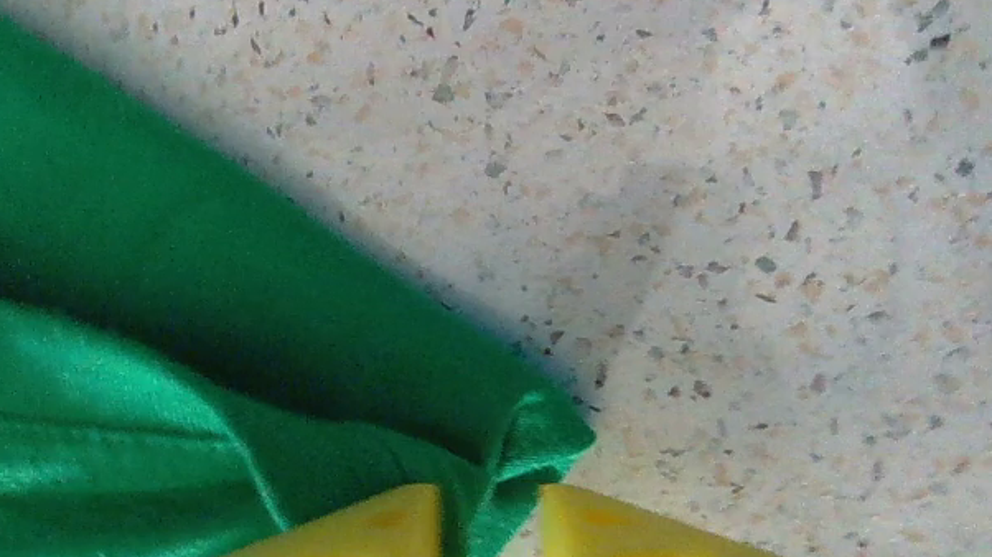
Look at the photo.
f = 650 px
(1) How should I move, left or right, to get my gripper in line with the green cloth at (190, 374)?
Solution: left
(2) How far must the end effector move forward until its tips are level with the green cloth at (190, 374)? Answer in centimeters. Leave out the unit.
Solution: 3.8
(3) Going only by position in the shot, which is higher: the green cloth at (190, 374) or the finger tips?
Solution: the green cloth at (190, 374)
